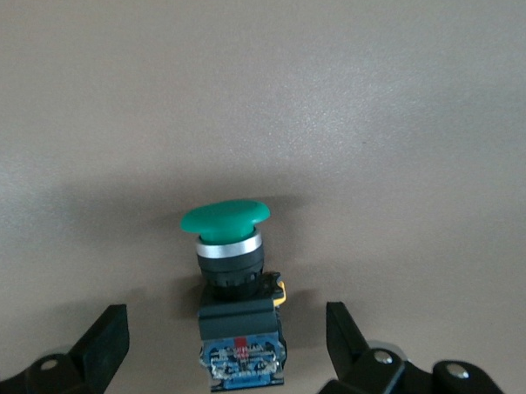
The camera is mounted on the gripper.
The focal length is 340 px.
Expressed in the hand's own frame, the displacement to the button located at 230,273 is 0.1 inches to the right, 1.0 inches up and 0.8 inches back.
